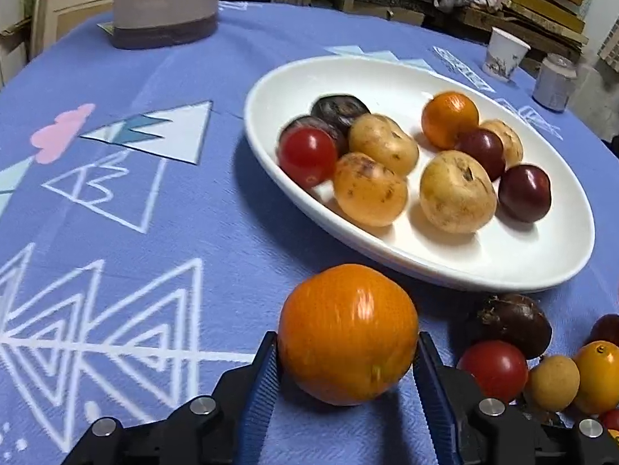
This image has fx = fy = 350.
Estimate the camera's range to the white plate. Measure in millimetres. 197
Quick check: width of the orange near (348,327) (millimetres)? 45
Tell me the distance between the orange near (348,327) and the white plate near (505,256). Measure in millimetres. 141
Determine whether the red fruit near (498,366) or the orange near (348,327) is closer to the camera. orange
